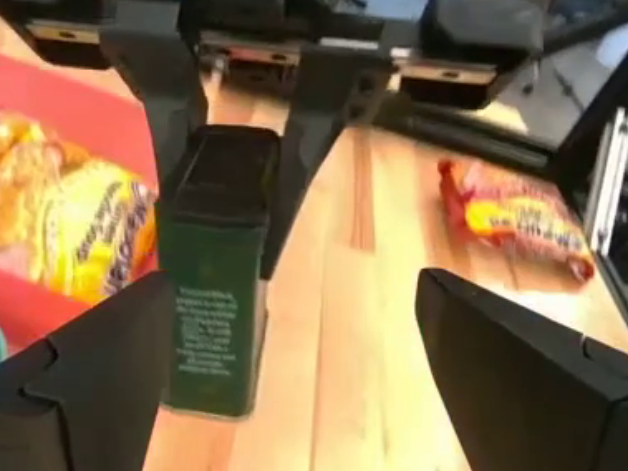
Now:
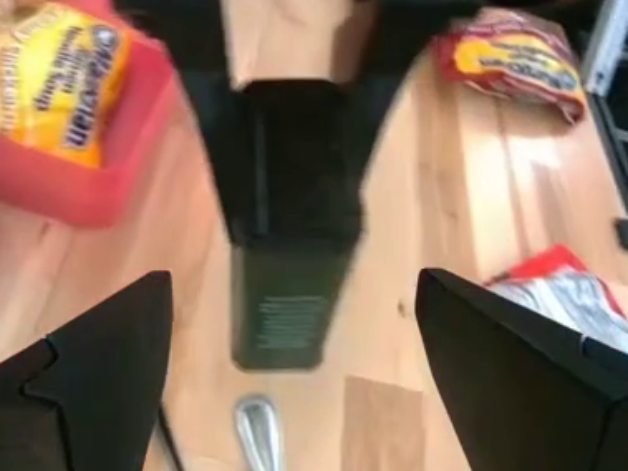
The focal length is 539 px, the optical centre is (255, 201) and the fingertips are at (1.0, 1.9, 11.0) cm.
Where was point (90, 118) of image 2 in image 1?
[126, 269]
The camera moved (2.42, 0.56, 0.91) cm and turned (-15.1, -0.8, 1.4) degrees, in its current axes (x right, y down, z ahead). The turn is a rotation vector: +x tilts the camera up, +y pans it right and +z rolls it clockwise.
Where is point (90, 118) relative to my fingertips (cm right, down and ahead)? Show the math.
Match in image 1: (126, 269)
Lens distortion: small
Without the rotation = (126, 269) rotated by (15.1, 0.8, -1.4) degrees = (134, 129)
Disparity in x = 134 - 90 = 44 px
Pixels from centre = 134 - 255 = -121 px
Depth = (focal length * move right - pixels from centre * move ahead) / disparity = (539 * 2.42 - (-121) * 0.91) / 44 = (1304.38 - (-110.11)) / 44 = 1414.49 / 44 = 32.1 cm
Right of the camera = (x - centre x) * depth / focal length = (90 - 255) * 32.1 / 539 = -9.8 cm
Down from the camera = (y - centre y) * depth / focal length = (118 - 201) * 32.1 / 539 = -4.9 cm
From the fingertips = (right, down, depth) - fingertips = (-9.8, -4.9, 32.1) - (1.0, 1.9, 11.0) = (-10.8, -6.8, 21.1) cm
Between the fingers? no
